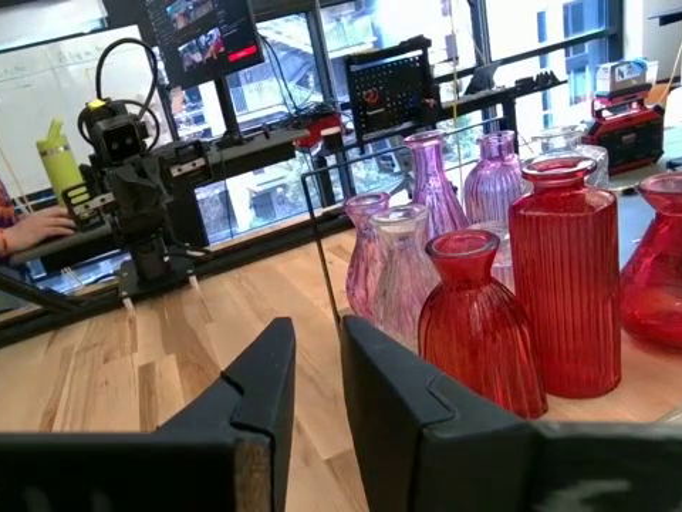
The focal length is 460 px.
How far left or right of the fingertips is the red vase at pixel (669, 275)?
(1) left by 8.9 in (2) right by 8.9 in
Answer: 2
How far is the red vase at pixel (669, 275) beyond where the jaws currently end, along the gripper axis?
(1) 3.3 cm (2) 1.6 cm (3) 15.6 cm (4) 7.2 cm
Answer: 3
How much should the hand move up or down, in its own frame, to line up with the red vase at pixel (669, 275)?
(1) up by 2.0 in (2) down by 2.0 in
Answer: 2
